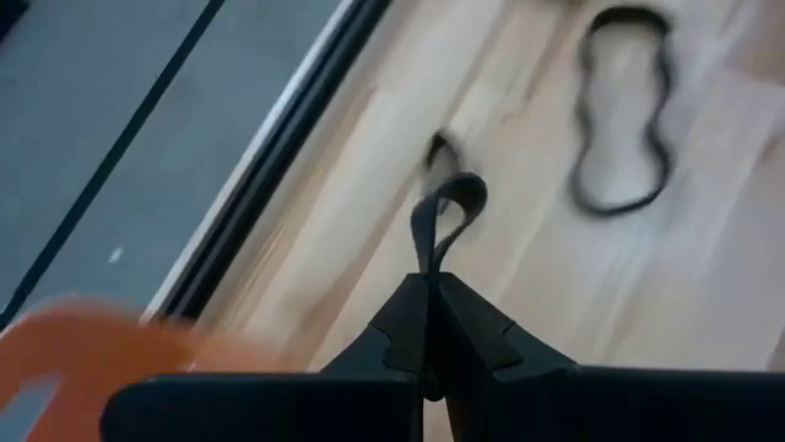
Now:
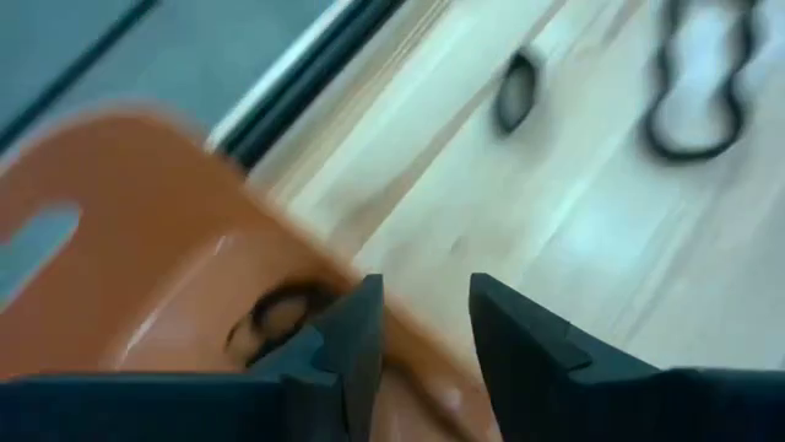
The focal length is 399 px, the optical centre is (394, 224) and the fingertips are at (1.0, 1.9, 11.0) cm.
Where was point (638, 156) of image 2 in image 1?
[570, 217]
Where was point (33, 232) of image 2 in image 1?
[18, 408]
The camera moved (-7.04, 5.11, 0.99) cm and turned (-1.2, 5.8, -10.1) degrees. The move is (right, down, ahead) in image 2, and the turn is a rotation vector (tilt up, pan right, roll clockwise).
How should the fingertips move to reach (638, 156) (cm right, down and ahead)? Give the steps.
Match in image 1: (570, 217)
Lens distortion: small
Corrected for the turn = (570, 217) rotated by (1.2, -5.8, 10.1) degrees = (523, 235)
Parallax in x = 523 - 638 = -115 px
Pixels from centre = 523 - 394 = 129 px
Depth = (focal length * move right - pixels from centre * move ahead) / parallax = (399 * (-7.04) - 129 * 0.99) / (-115) = (-2808.96 - 127.71) / (-115) = -2936.67 / (-115) = 25.5 cm
Right of the camera = (x - centre x) * depth / focal length = (638 - 394) * 25.5 / 399 = 15.6 cm
Down from the camera = (y - centre y) * depth / focal length = (156 - 224) * 25.5 / 399 = -4.3 cm
Offset = (right, down, depth) - fingertips = (15.6, -4.3, 25.5) - (1.0, 1.9, 11.0) = (14.6, -6.2, 14.5) cm
Between the fingers? no
